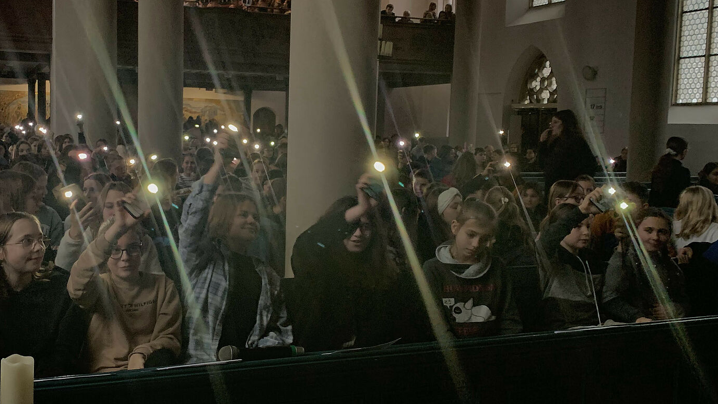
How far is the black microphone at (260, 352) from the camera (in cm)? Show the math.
Edge pixels: (217, 352), (304, 352)
Real span parallel to the image plane ≈ 30.6 cm
Span in the image = 304 - 217 = 87 px
Focal length ≈ 780 px
Depth = focal length × real span / span in the image = 780 × 30.6 / 87 = 274.3 cm
